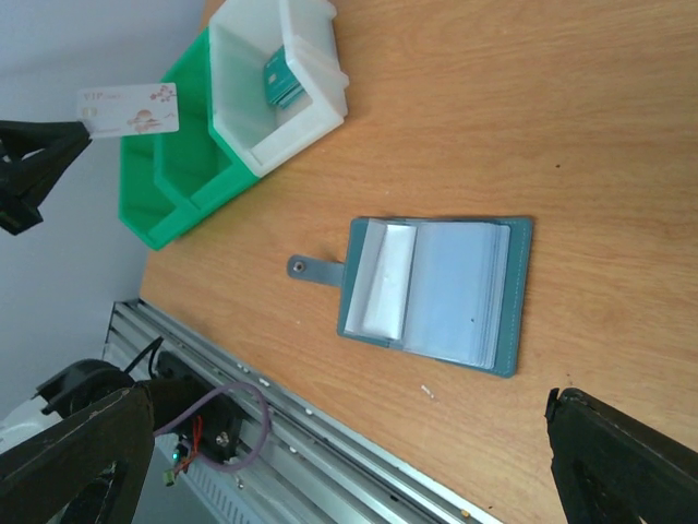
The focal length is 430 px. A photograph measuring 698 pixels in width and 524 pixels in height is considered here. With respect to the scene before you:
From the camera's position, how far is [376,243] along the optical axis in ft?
1.14

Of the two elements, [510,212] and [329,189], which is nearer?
[510,212]

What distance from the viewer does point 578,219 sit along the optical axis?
261 millimetres

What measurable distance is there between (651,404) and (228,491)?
0.40 m

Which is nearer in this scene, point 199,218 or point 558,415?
point 558,415

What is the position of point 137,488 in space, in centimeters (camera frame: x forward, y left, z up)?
(8.9, 4.4, -4.8)

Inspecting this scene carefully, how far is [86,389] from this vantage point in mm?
406

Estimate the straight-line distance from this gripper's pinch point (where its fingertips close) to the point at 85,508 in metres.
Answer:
0.05

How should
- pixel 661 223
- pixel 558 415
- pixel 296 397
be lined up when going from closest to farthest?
pixel 558 415, pixel 661 223, pixel 296 397

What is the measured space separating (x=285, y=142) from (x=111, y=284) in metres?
0.49

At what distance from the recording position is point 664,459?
0.199 ft

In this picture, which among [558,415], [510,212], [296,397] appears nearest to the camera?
[558,415]

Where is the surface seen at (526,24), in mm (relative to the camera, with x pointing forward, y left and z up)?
(302, -128, 167)

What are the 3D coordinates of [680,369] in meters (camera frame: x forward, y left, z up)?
(0.219, -0.172, -0.057)

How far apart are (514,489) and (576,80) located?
0.862ft

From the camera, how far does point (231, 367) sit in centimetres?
48.4

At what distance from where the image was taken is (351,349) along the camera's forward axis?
369 millimetres

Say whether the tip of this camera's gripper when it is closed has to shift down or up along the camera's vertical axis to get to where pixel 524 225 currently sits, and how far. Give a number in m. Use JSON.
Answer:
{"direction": "up", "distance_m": 0.055}

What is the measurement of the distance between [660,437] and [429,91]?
0.33 m

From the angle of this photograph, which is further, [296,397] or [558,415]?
[296,397]

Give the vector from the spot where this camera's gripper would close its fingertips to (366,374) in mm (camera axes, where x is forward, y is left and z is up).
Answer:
(259, -17, -62)

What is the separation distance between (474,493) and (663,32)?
30.4 centimetres

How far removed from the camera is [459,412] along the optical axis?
0.972ft

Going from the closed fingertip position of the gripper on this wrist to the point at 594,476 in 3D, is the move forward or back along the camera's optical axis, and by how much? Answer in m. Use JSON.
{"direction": "back", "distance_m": 0.017}

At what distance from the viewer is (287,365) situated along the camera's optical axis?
1.387 feet

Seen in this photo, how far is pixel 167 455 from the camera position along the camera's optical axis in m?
0.54

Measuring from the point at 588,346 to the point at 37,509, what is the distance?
26.4 cm
